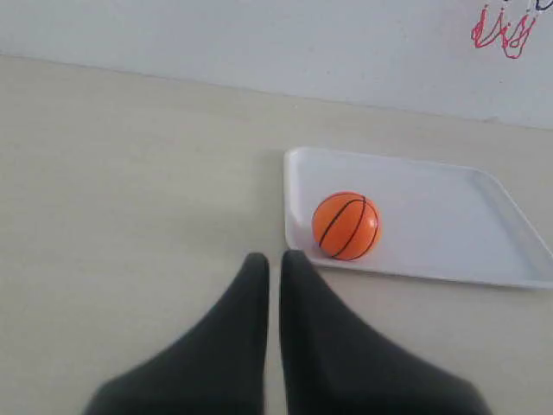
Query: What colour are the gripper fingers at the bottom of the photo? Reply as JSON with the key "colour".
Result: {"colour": "black"}
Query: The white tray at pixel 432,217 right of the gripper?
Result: Yes
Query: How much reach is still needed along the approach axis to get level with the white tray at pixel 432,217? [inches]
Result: Approximately 12.2 inches
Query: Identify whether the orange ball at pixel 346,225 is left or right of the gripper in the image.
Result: Right
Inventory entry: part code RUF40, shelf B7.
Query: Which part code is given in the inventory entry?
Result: The part code is RUF40.
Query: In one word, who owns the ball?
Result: Unknown
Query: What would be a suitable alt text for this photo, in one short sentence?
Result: A small orange basketball sits in a white tray on a pale surface, with dark gripper fingers in the foreground.
